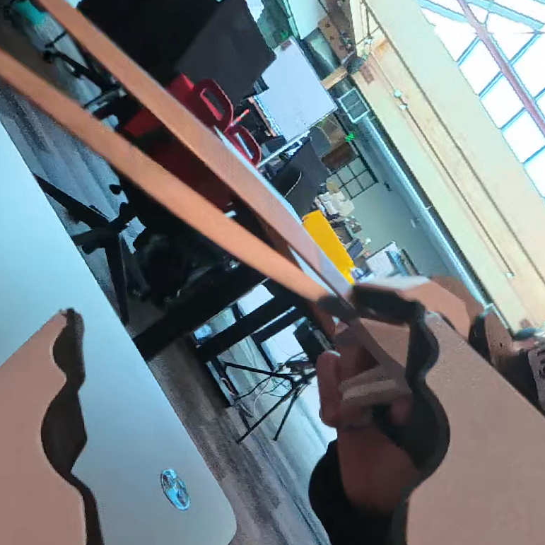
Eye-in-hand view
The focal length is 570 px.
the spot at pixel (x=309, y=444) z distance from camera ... 3.60 m
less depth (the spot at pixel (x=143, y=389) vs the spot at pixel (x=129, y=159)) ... the spot at pixel (x=129, y=159)
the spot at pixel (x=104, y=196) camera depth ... 2.92 m
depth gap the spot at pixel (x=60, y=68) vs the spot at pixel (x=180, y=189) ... 3.45 m
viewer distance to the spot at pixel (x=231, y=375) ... 3.01 m
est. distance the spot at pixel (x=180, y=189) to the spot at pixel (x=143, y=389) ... 0.35 m
